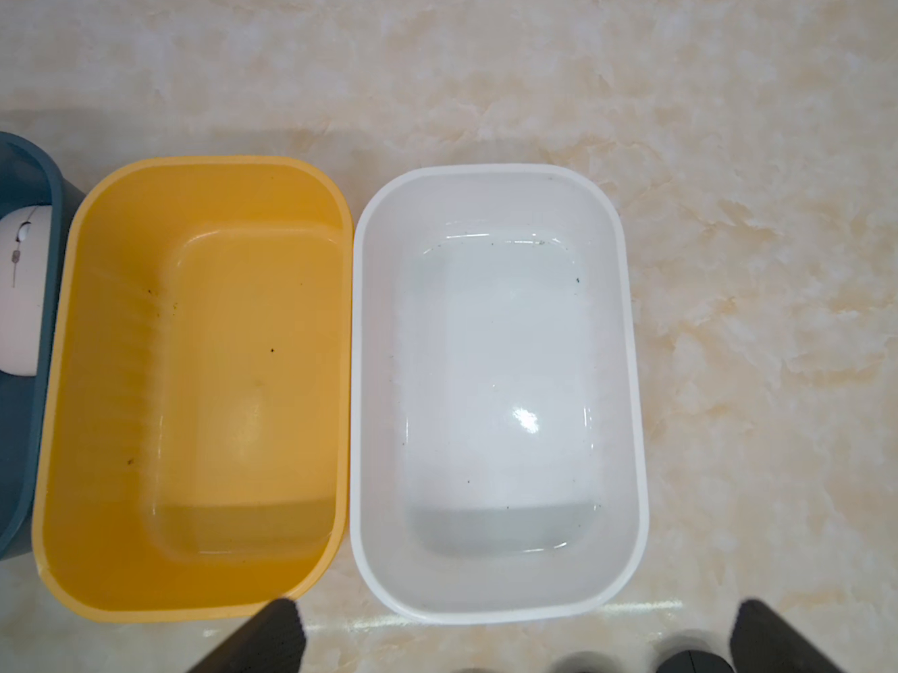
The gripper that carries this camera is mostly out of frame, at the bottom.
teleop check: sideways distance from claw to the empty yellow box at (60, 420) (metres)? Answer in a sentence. The horizontal offset in the image from the tool tip to the empty yellow box at (60, 420) is 0.252 metres left.
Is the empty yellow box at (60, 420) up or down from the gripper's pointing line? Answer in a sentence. In the gripper frame, the vertical direction toward the empty yellow box at (60, 420) is down.
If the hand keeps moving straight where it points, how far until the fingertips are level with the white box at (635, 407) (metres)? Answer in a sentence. Depth-wise, along the approach, the white box at (635, 407) lies in front of the fingers by 0.162 metres.
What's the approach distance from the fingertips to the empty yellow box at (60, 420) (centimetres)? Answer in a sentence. Along the tool axis, the empty yellow box at (60, 420) sits beyond the tool tip by 14.6 centimetres.
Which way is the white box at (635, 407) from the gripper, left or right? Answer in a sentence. Measured against the claw, the white box at (635, 407) lies right.
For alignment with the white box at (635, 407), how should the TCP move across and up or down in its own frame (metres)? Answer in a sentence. The sideways and vertical offset from the gripper's axis to the white box at (635, 407) is 0.065 metres right and 0.043 metres down.
